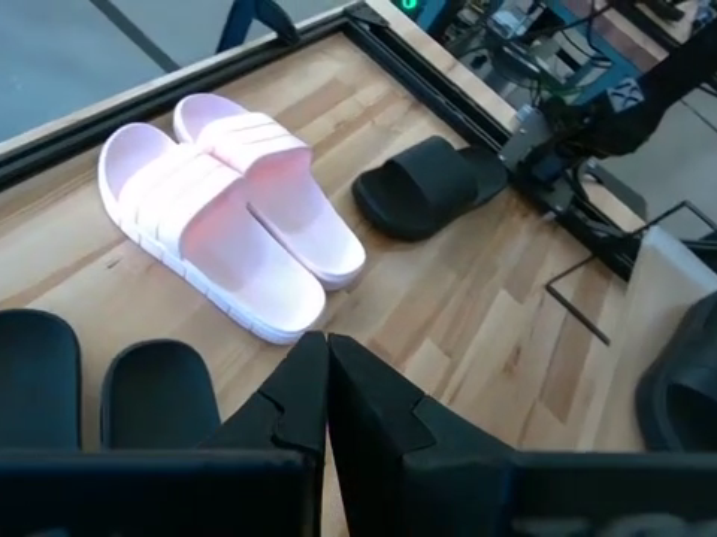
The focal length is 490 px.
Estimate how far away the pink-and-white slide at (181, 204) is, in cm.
43.5
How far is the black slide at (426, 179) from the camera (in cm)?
57.1
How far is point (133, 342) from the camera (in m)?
0.378
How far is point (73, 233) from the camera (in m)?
0.405
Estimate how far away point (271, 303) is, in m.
0.418
